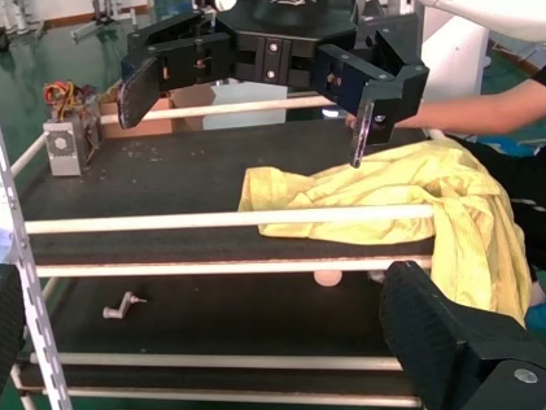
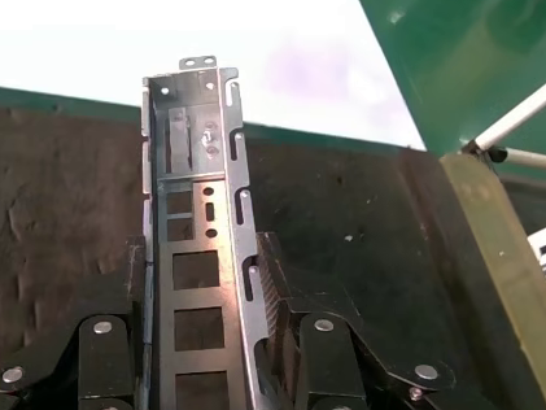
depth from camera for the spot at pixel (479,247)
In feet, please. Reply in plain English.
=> From the viewpoint of this photo, the spot at pixel (479,247) is 1.0 ft away.
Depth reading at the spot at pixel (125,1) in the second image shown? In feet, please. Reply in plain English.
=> In camera coordinates, the spot at pixel (125,1) in the second image shown has a depth of 1.5 ft.
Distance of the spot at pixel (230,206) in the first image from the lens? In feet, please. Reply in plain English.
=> The range from the camera to the spot at pixel (230,206) in the first image is 4.2 ft.
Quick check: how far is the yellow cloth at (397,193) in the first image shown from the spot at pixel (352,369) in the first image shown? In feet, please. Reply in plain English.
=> Taking depth into account, the yellow cloth at (397,193) in the first image shown and the spot at pixel (352,369) in the first image shown are 1.6 ft apart.
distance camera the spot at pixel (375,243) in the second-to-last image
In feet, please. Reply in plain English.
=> Measured from the camera, the spot at pixel (375,243) in the second-to-last image is 3.7 ft away.
